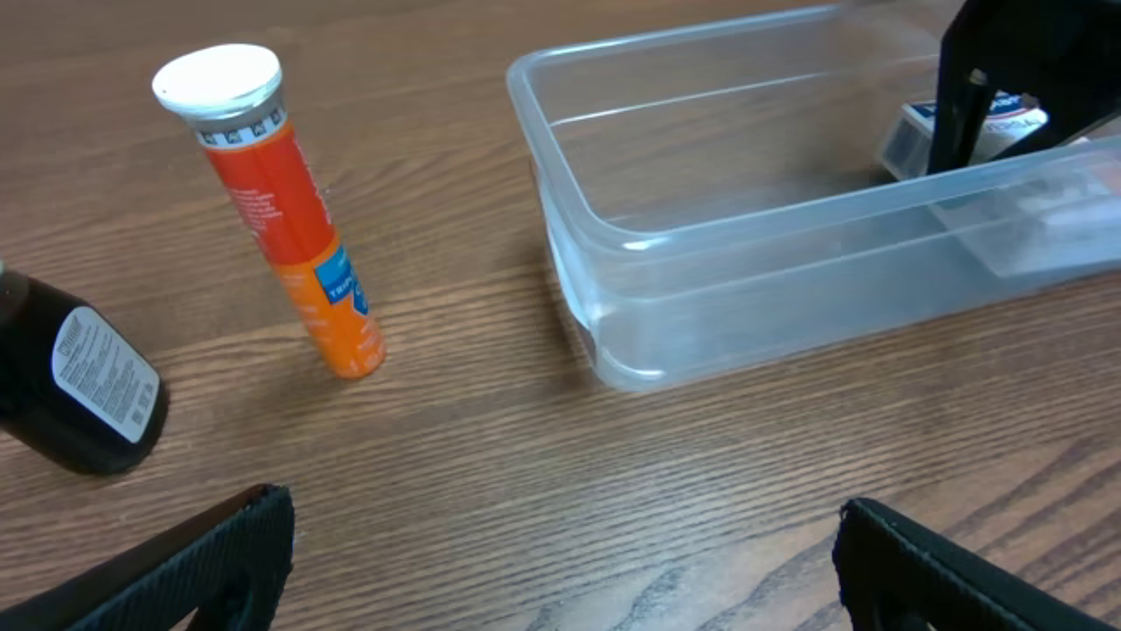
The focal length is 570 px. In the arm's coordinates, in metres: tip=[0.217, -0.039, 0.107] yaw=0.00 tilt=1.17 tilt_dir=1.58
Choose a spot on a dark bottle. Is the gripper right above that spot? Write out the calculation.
Dark bottle: at (83, 393)
Spot straight below the gripper: below the image
Offset right in the image ≈ -0.175 m
Offset up in the image ≈ 0.075 m
Image right, in the arm's axes = (cos(yaw), sin(yaw)) = (cos(0.00), sin(0.00)) = (1.000, 0.000)
Image up, in the arm's axes = (-sin(yaw), cos(yaw)) = (0.000, 1.000)
Move = offset right × image right + offset up × image up = -0.175 × (1.000, 0.000) + 0.075 × (0.000, 1.000) = (-0.175, 0.075) m
New position = tip + move = (0.217, -0.039) + (-0.175, 0.075) = (0.042, 0.036) m
Distance to move = √((-0.175)² + 0.075²) = 0.190 m
Lined up (within 0.02 m)? 0.190 ≥ 0.02, so no
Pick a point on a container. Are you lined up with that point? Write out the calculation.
Container: at (748, 251)
Spot straight below the gripper: below the image
Offset right in the image ≈ 0.061 m
Offset up in the image ≈ 0.104 m
Image right, in the arm's axes = (cos(yaw), sin(yaw)) = (cos(0.00), sin(0.00)) = (1.000, 0.000)
Image up, in the arm's axes = (-sin(yaw), cos(yaw)) = (0.000, 1.000)
Move = offset right × image right + offset up × image up = 0.061 × (1.000, 0.000) + 0.104 × (0.000, 1.000) = (0.061, 0.104) m
New position = tip + move = (0.217, -0.039) + (0.061, 0.104) = (0.278, 0.065) m
Distance to move = √(0.061² + 0.104²) = 0.121 m
Lined up (within 0.02 m)? 0.121 ≥ 0.02, so no
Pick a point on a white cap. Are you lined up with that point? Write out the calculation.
White cap: at (219, 79)
Spot straight below the gripper: below the image
Offset right in the image ≈ -0.097 m
Offset up in the image ≈ 0.118 m
Image right, in the arm's axes = (cos(yaw), sin(yaw)) = (cos(0.00), sin(0.00)) = (1.000, 0.000)
Image up, in the arm's axes = (-sin(yaw), cos(yaw)) = (0.000, 1.000)
Move = offset right × image right + offset up × image up = -0.097 × (1.000, 0.000) + 0.118 × (0.000, 1.000) = (-0.097, 0.118) m
New position = tip + move = (0.217, -0.039) + (-0.097, 0.118) = (0.120, 0.079) m
Distance to move = √((-0.097)² + 0.118²) = 0.153 m
Lined up (within 0.02 m)? 0.153 ≥ 0.02, so no
